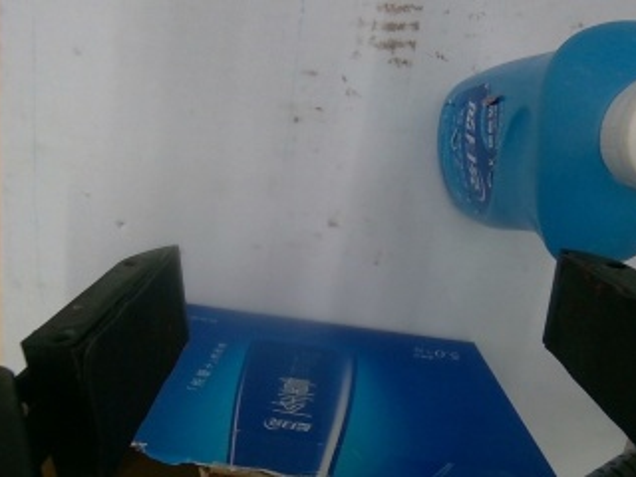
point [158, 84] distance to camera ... 295 millimetres
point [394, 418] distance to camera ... 215 millimetres
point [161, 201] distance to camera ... 311 millimetres
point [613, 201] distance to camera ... 131 millimetres
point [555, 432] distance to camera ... 330 millimetres
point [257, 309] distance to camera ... 323 millimetres
